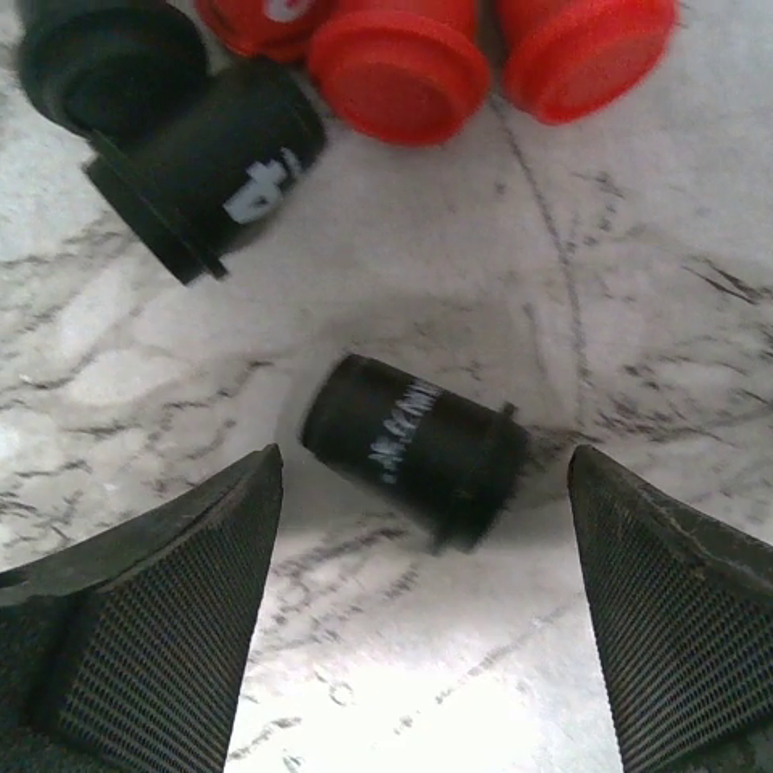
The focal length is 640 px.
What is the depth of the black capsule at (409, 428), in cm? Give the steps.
Physical size ≈ 4.7 cm
Opposite edges: (334, 369), (507, 504)
Apparent size = √((507 - 334)² + (504 - 369)²) = 219 px
Distance = focal length × physical size / apparent size = 640 × 4.7 / 219 = 13.7 cm
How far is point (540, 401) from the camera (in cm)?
15.6
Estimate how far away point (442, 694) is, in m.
0.161
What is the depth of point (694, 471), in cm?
15.9
